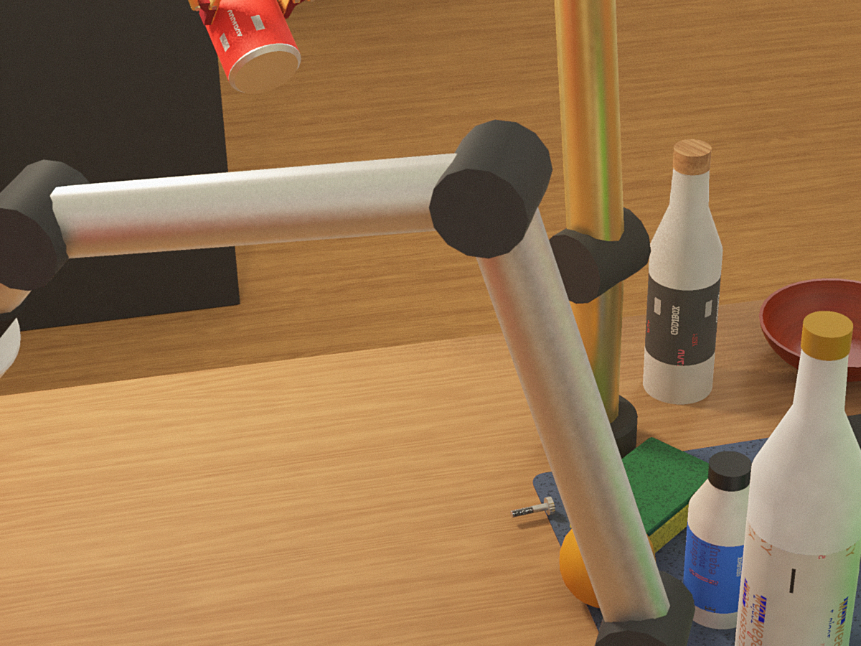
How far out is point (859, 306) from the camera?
1660 millimetres

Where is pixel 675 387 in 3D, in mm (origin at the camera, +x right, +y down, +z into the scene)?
(209, 55, 1565)

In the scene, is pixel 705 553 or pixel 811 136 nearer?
pixel 705 553

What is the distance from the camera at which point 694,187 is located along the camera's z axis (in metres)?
1.476

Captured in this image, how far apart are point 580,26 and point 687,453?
0.364 m

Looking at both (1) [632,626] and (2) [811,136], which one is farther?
(2) [811,136]

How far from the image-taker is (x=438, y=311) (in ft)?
9.555

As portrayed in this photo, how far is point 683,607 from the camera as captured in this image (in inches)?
45.72

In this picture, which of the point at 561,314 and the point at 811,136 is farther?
the point at 811,136

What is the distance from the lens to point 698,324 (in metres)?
1.531

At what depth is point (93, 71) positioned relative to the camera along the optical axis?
8.779 ft

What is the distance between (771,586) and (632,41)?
267.6 centimetres

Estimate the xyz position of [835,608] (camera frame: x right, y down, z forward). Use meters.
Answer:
(0.265, 0.187, 1.202)

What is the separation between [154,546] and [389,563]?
0.185 meters

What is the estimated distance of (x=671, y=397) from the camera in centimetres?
157.1

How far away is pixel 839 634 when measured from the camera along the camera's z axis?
122.0cm

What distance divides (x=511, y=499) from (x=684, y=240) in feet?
0.831
